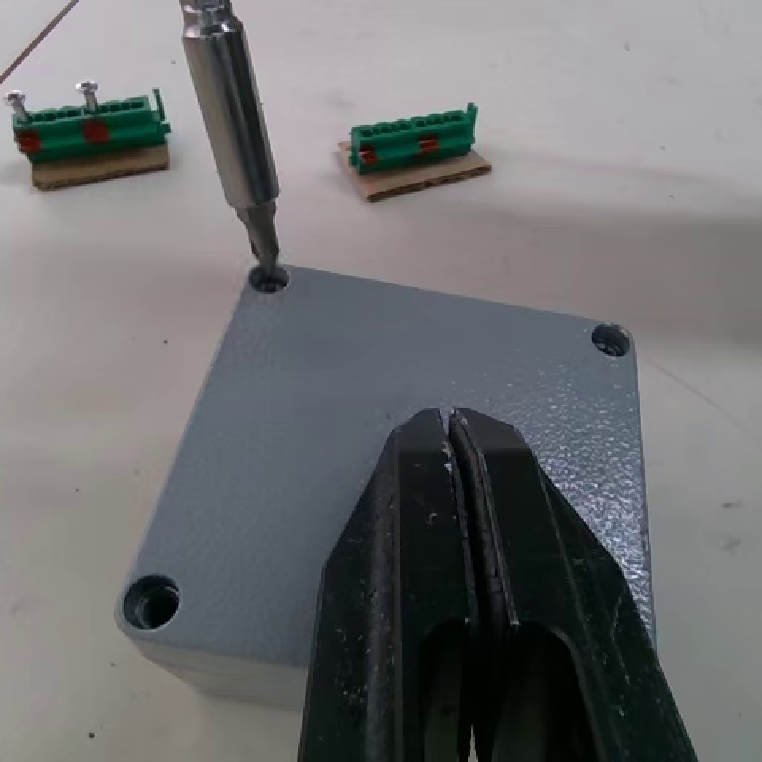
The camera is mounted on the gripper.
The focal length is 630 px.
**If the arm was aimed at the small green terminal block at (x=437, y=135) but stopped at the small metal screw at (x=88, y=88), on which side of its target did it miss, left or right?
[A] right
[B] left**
[B]

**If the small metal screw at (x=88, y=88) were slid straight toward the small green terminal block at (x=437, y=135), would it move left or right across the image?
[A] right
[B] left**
[A]

